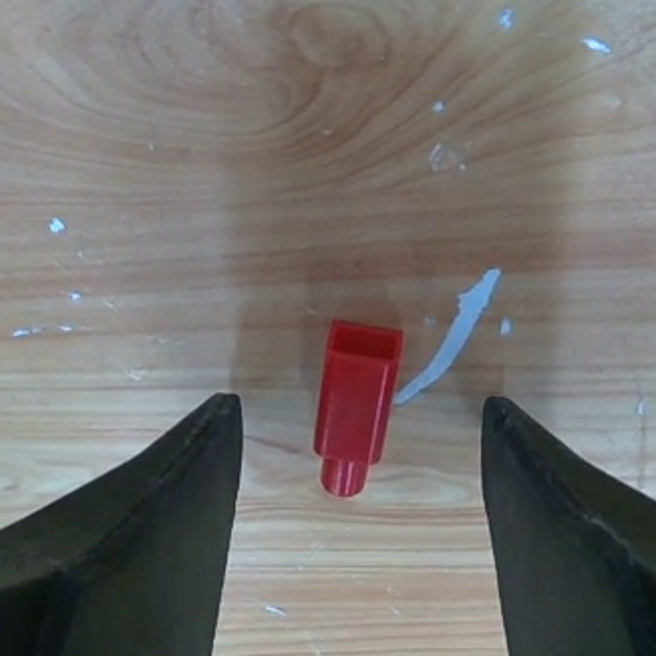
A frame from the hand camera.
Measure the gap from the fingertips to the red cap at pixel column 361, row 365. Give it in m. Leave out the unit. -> 0.018
